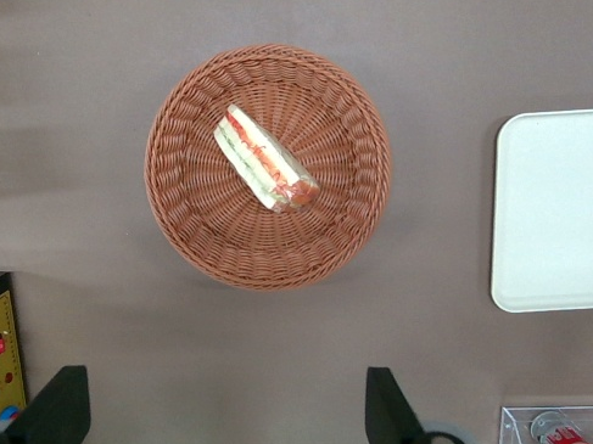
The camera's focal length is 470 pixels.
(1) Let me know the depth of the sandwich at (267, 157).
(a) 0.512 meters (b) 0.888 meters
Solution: a
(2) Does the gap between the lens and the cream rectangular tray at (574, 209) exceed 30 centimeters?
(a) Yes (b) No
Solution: a
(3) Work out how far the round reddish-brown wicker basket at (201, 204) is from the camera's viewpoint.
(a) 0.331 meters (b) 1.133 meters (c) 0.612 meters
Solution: c
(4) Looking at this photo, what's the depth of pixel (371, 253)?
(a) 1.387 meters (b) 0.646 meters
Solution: b
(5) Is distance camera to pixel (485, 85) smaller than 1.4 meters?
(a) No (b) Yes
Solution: b
